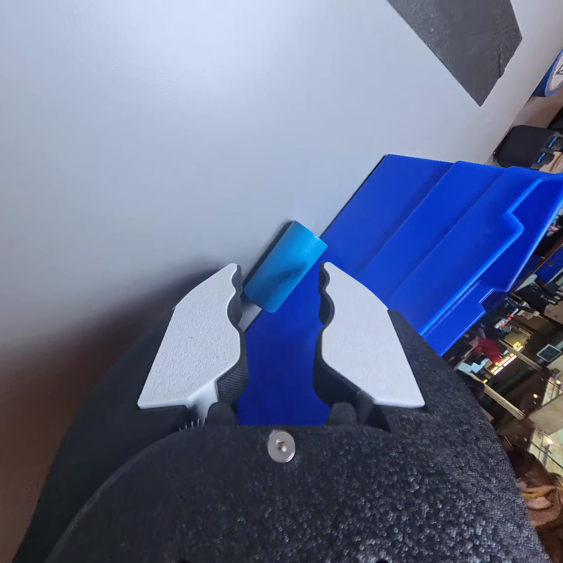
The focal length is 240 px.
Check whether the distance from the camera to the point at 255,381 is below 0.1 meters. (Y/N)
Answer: N
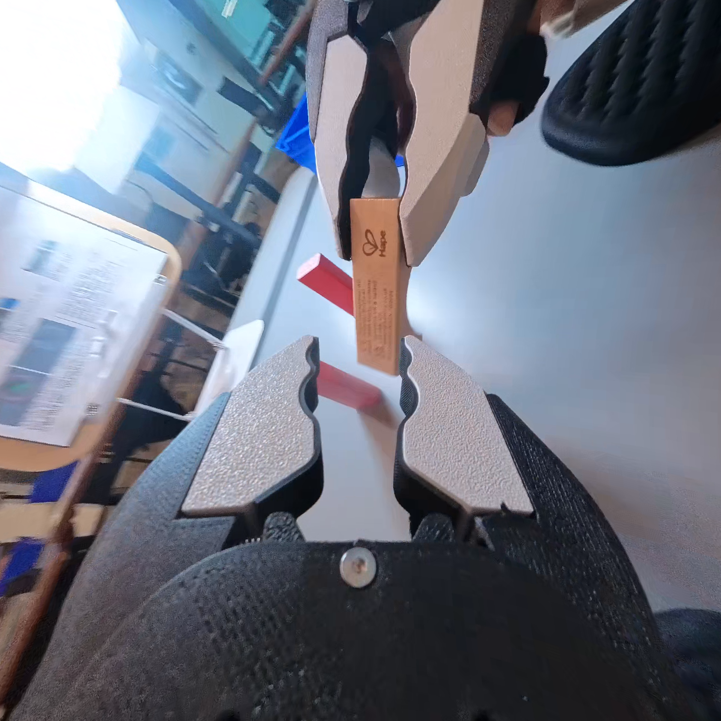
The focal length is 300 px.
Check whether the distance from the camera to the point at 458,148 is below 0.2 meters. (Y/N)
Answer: Y
